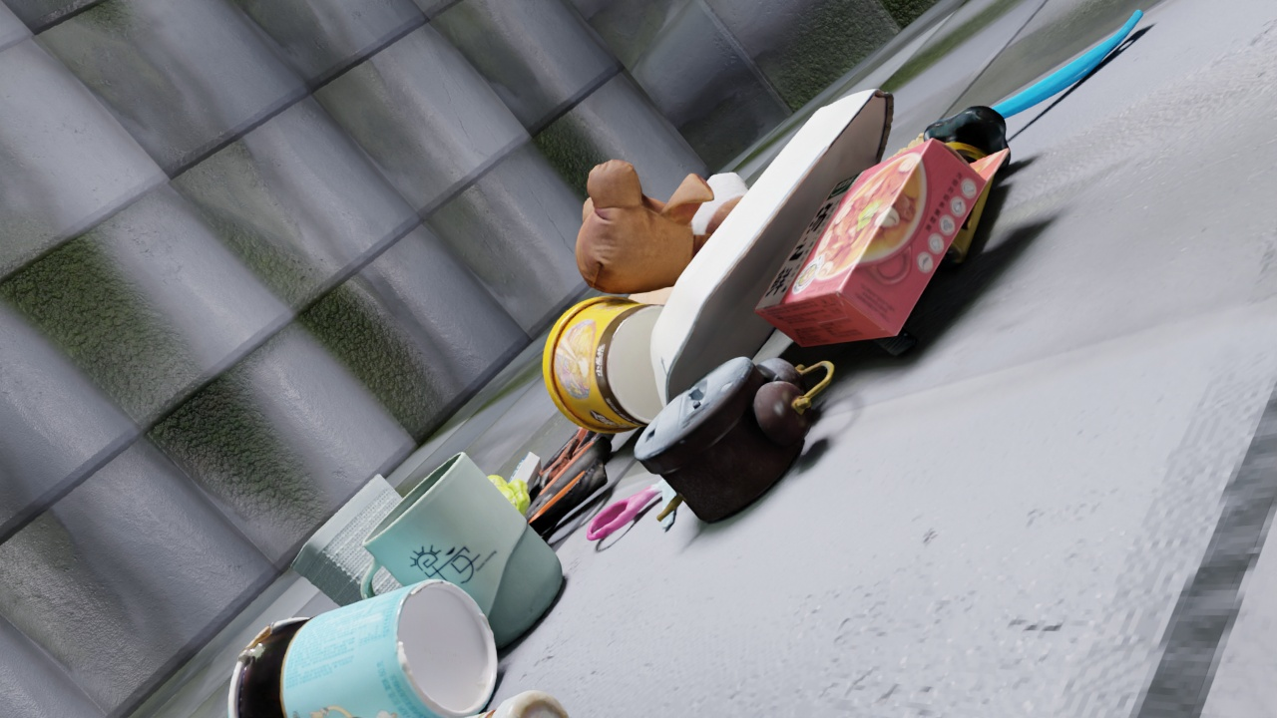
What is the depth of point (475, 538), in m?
0.544
